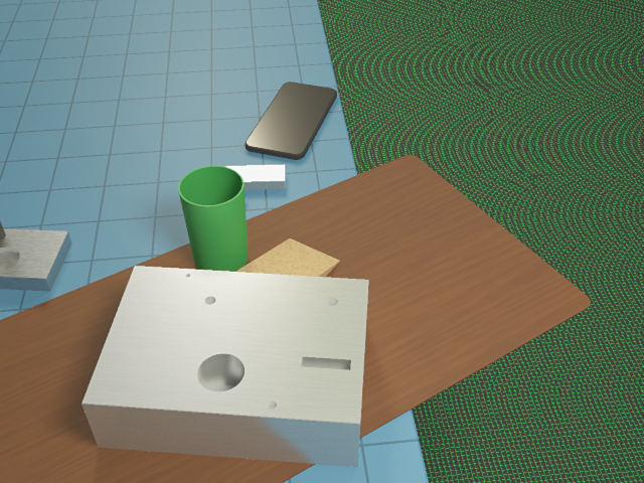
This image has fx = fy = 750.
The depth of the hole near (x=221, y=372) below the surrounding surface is 4.1 cm.
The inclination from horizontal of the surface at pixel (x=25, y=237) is 0 degrees.
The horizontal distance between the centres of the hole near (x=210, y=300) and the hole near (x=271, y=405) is 11.7 cm.
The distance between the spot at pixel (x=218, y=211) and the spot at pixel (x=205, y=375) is 15.2 cm.
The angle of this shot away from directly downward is 47 degrees.
